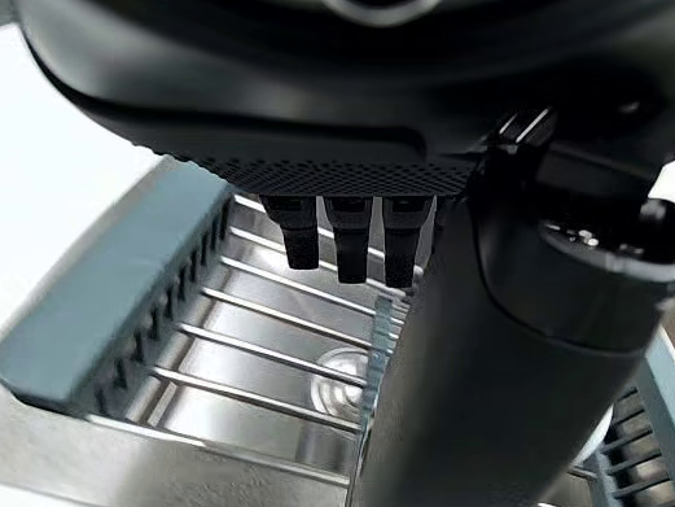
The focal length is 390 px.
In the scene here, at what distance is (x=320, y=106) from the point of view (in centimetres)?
6.0

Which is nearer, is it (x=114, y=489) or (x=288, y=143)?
(x=288, y=143)

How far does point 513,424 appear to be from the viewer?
0.06 m

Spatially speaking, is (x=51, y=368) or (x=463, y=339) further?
(x=51, y=368)

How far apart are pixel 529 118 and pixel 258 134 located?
0.136 ft

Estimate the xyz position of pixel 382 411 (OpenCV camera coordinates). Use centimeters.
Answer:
(1.0, 3.6, 8.6)

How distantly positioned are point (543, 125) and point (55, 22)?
0.219ft

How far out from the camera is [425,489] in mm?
80

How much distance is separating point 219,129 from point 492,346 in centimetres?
5.5

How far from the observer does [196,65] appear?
0.186ft

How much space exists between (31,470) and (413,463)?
110 mm

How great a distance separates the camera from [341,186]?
0.294 ft

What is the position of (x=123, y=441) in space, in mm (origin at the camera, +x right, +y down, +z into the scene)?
(-66, 59, 128)

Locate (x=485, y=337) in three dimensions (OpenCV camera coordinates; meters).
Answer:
(0.024, 0.014, 0.060)

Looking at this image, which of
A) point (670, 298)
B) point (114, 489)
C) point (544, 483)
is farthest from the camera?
point (114, 489)

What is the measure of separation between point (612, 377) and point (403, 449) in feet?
0.14

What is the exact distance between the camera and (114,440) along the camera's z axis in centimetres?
12.8

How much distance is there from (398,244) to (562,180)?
4.55 inches

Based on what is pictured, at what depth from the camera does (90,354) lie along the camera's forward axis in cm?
13.9

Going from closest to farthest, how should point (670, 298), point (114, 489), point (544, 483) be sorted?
1. point (670, 298)
2. point (544, 483)
3. point (114, 489)

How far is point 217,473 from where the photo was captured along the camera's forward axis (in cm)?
12.9

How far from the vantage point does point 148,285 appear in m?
0.16

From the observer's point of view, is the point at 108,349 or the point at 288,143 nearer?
the point at 288,143
